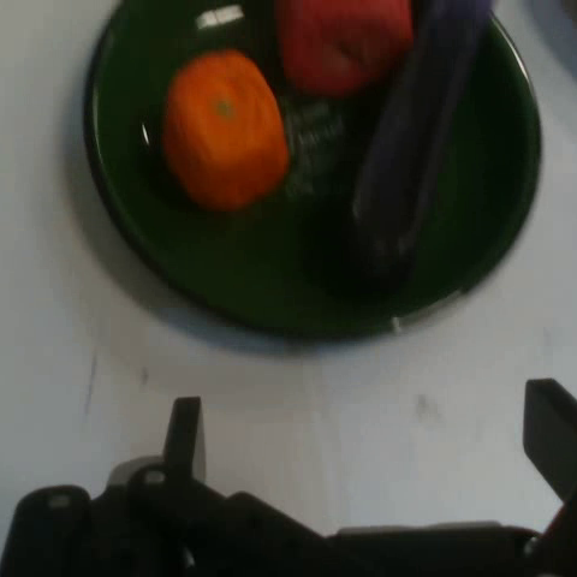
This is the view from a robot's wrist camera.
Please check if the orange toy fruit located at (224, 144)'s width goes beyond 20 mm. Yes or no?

yes

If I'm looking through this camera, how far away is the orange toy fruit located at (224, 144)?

325 mm

